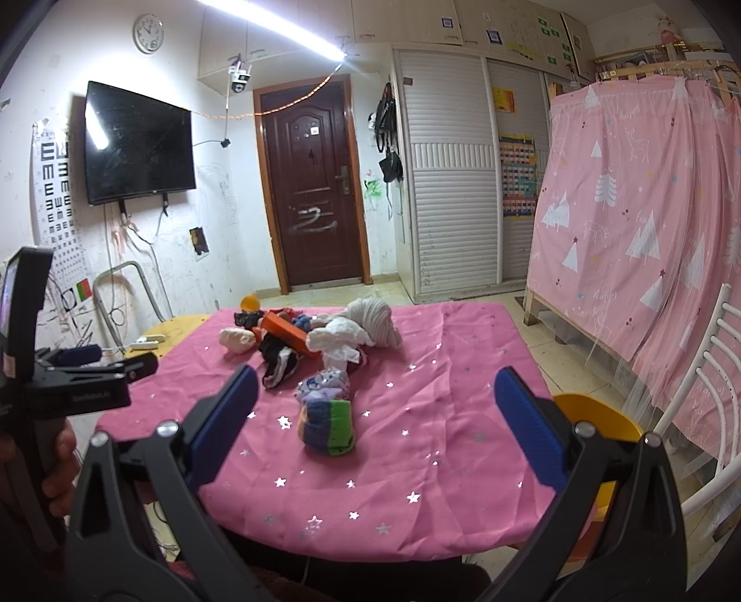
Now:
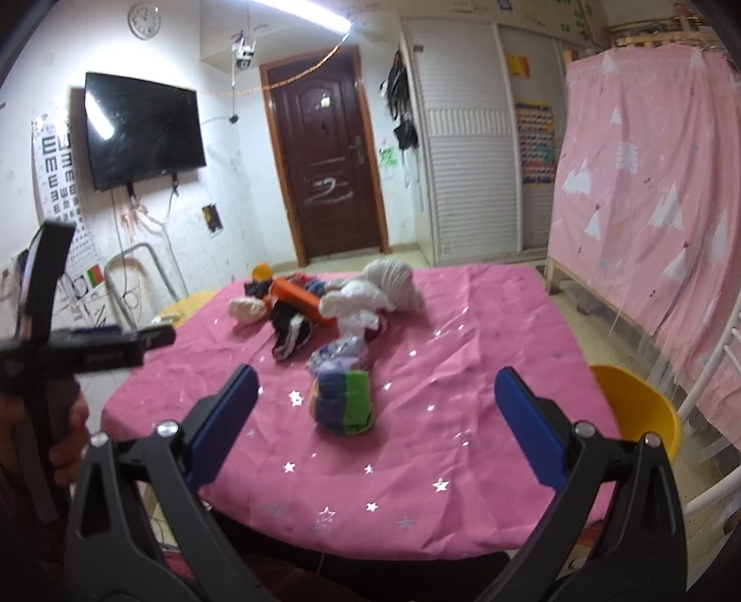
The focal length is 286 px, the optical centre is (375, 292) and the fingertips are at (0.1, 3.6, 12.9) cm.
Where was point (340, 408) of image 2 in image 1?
[325, 432]
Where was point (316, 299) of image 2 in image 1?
[303, 334]
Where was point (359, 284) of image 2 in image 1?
[342, 321]
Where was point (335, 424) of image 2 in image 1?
[321, 446]
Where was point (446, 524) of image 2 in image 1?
[418, 530]
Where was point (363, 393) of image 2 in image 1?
[346, 419]
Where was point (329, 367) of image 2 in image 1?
[316, 396]
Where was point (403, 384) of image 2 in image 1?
[380, 412]
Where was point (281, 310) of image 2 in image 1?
[270, 342]
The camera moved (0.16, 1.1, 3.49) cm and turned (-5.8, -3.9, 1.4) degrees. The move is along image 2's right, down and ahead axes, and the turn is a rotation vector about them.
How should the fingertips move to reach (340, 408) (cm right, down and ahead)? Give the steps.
Match in image 1: (325, 432)
Lens distortion: too large to triangulate
Depth ~ 20.0 cm
Right of the camera ~ -2.7 cm
Down from the camera ~ 8.7 cm
Offset = (right, down, depth) - fingertips = (-2.7, 8.7, 20.0) - (0.1, 3.6, 12.9) = (-2.8, 5.1, 7.1) cm
Would closing now pinch that exact spot? no
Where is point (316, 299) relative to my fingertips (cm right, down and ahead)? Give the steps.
Match in image 1: (303, 334)
Lens distortion: small
With the camera's turn undone = (303, 334) rotated by (5.8, 3.9, -1.4) degrees = (325, 306)
Shift in x = 325 - 316 = 9 px, too small to triangulate
Depth ~ 34.6 cm
Right of the camera ~ -7.3 cm
Down from the camera ~ 1.0 cm
Offset = (right, down, depth) - fingertips = (-7.3, 1.0, 34.6) - (0.1, 3.6, 12.9) = (-7.4, -2.6, 21.7) cm
Would closing now pinch that exact spot? no
